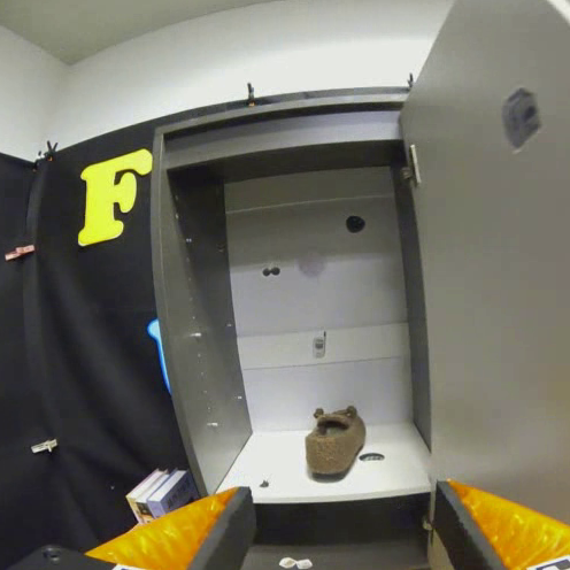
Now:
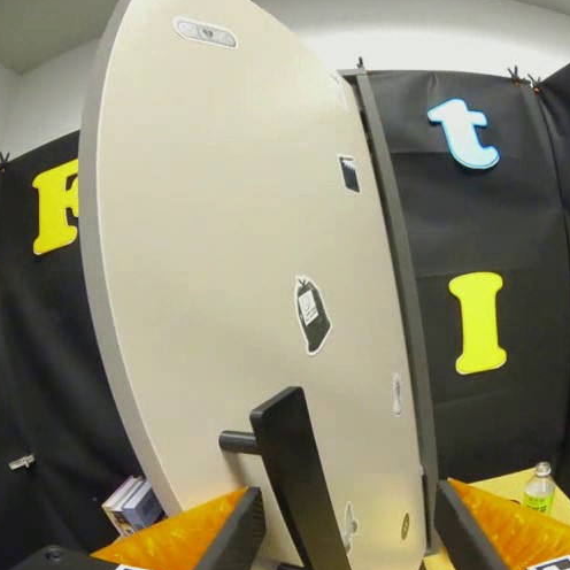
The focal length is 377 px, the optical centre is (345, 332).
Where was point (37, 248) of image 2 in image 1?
[81, 240]
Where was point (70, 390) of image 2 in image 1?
[104, 380]
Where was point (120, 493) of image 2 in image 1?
[145, 485]
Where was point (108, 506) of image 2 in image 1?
[132, 497]
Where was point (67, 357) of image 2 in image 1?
[104, 349]
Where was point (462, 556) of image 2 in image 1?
on the gripper
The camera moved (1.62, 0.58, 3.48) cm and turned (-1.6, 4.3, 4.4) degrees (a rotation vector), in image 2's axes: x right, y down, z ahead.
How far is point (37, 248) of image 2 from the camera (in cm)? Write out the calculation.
Match in image 1: (81, 240)
Lens distortion: too large to triangulate
Depth by eye ≈ 73.0 cm
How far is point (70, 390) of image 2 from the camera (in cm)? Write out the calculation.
Match in image 1: (104, 380)
Lens distortion: too large to triangulate
Depth by eye ≈ 79.5 cm
